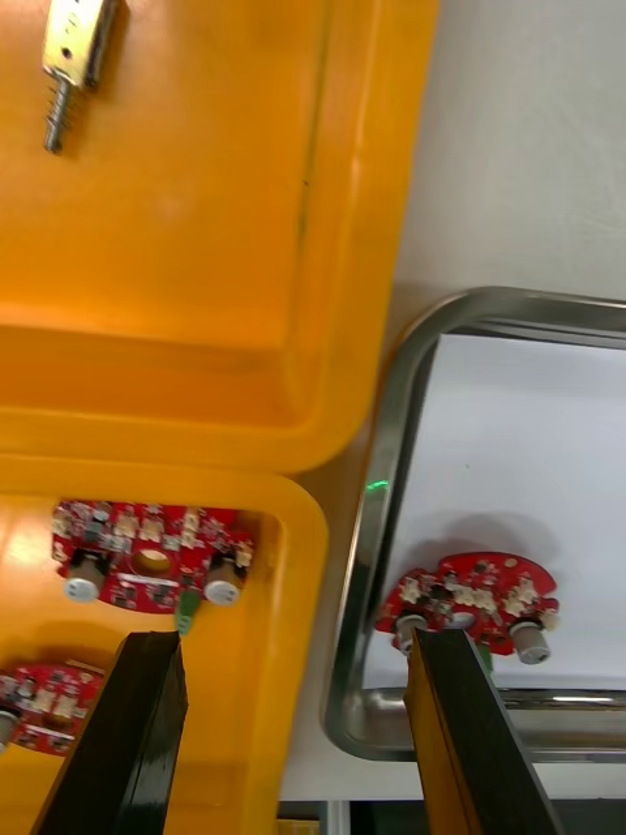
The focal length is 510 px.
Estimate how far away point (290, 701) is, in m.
0.203
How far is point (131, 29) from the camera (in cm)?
16.8
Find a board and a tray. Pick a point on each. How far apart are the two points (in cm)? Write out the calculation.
Board: at (470, 600), depth ~ 25.5 cm
Tray: at (378, 522), depth ~ 22.1 cm
Offset across the image ~ 7.0 cm
Depth offset = 25.5 - 22.1 = 3.4 cm
Distance = sqrt(offset across the image**2 + depth offset**2) = sqrt(7.0**2 + 3.4**2) = 7.8 cm
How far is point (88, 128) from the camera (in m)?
0.178
